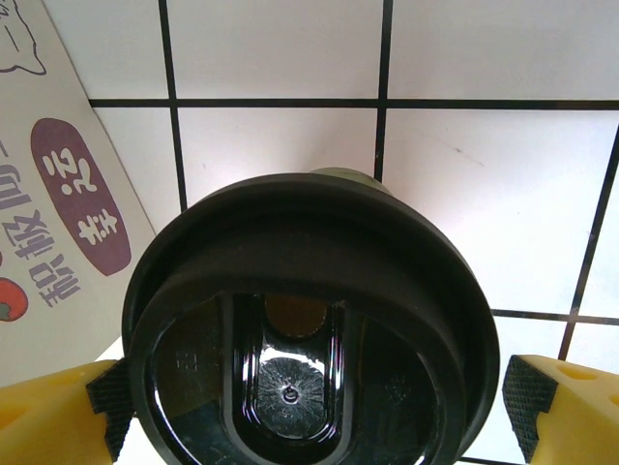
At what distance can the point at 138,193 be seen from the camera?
0.20 meters

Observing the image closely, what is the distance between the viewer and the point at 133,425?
10.26 inches

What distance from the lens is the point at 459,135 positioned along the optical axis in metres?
0.17

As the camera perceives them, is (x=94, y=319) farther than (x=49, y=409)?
Yes

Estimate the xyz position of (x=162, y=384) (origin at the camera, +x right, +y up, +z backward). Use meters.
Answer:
(-0.032, -0.032, -0.081)

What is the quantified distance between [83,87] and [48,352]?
129mm

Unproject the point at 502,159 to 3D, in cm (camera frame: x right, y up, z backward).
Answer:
(8.6, 3.4, -16.9)

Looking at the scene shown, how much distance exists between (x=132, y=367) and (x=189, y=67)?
0.480 feet

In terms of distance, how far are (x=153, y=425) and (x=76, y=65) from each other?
0.590 ft

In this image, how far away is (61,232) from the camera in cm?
15.3

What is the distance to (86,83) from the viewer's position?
18.7cm

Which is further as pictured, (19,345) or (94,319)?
(94,319)

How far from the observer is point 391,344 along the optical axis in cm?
6.9

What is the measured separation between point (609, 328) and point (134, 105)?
0.26 m

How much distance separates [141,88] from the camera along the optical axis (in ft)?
0.60

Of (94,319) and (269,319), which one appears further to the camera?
(94,319)

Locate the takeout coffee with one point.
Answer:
(309, 330)

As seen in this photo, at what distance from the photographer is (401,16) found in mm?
157
